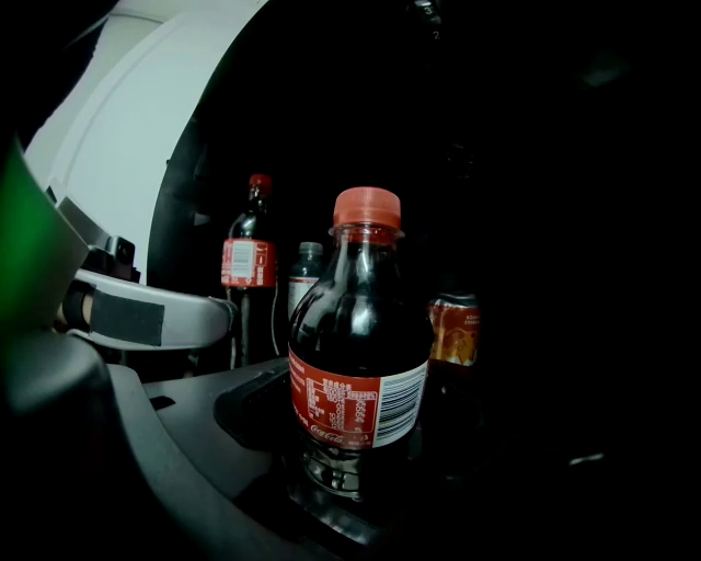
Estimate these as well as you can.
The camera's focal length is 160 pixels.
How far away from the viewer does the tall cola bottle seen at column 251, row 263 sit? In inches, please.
6
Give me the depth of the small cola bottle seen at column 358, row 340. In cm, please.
5
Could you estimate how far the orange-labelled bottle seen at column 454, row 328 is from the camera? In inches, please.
5
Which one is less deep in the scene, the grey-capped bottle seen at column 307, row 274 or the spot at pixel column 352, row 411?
spot at pixel column 352, row 411
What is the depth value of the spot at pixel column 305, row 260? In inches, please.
10
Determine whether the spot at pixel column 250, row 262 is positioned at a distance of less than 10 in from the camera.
Yes
